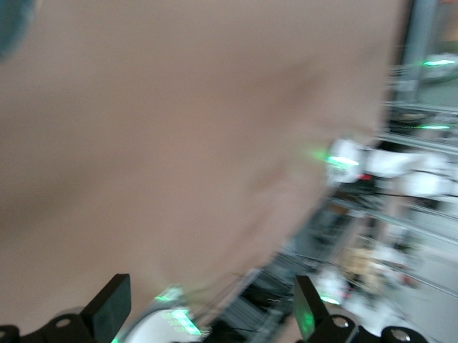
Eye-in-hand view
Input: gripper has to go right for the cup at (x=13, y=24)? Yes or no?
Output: No
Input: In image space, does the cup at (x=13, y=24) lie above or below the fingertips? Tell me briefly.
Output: In the photo, the cup at (x=13, y=24) is above the fingertips.
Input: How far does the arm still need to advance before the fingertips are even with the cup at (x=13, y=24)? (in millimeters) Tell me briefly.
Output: Still 185 millimeters.
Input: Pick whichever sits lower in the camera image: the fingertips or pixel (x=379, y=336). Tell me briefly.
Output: In the camera image, pixel (x=379, y=336) appears lower than the fingertips.
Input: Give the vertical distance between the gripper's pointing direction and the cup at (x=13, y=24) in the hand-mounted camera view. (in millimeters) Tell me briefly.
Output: Target offset 226 millimeters up.
